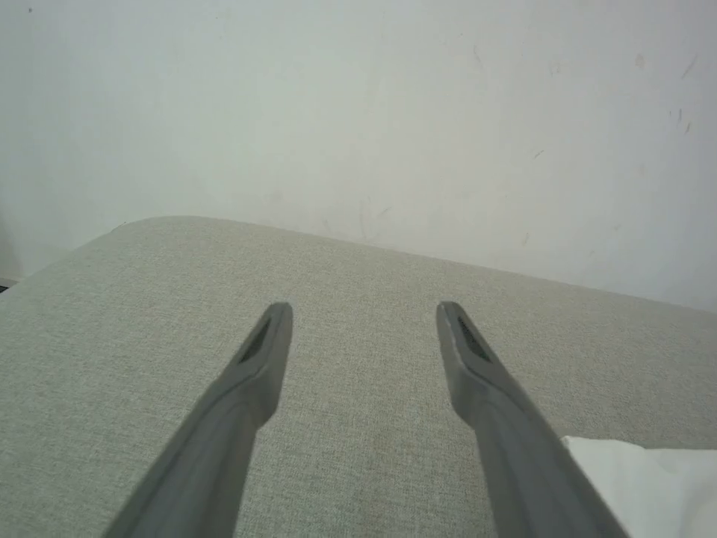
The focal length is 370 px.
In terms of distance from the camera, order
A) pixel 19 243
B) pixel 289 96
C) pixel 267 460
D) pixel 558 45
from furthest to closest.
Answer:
pixel 19 243 → pixel 289 96 → pixel 558 45 → pixel 267 460

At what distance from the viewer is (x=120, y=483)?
0.611ft

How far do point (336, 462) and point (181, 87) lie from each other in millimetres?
569

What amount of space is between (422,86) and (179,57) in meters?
0.35

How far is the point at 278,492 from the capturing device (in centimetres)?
18.9

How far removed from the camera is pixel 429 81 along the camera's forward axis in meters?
0.48

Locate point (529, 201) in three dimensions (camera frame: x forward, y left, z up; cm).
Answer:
(54.2, -25.7, 10.2)

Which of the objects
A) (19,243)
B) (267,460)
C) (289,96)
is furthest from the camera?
(19,243)

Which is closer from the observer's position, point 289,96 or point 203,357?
point 203,357

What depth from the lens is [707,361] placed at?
1.024 ft

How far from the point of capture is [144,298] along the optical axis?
12.42 inches

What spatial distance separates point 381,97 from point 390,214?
0.581 ft

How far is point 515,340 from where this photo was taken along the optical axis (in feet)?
1.00

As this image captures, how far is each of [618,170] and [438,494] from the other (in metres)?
0.51

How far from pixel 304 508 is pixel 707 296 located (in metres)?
0.71

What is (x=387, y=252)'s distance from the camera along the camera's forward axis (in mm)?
440

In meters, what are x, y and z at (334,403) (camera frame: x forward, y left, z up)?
(0.234, 0.015, -0.084)

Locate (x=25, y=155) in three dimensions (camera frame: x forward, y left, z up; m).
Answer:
(0.657, 0.596, 0.203)

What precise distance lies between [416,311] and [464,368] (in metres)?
0.25

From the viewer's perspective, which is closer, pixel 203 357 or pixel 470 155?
pixel 203 357

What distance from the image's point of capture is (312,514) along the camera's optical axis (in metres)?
0.18

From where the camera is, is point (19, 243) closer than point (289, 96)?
No

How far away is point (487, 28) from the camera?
44.0 cm
